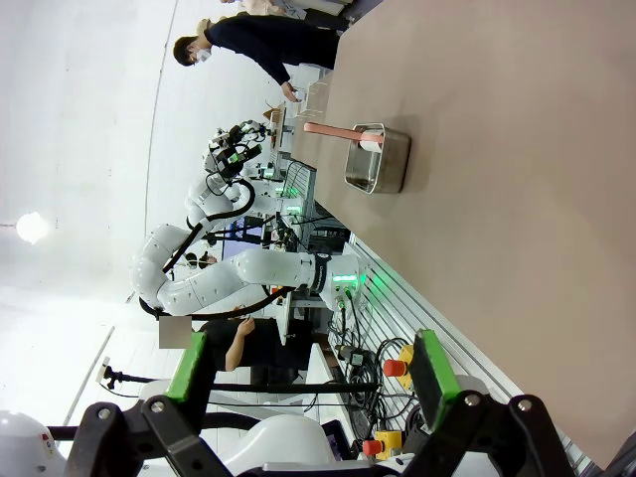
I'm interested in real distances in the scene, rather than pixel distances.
[INFO] distance from the point at (55, 182) to the point at (412, 320): 473.3 centimeters.
[INFO] distance from the point at (372, 179) to the point at (616, 371): 60.3 centimeters.
[INFO] distance from the point at (169, 110) to the point at (538, 76): 429.9 centimeters.
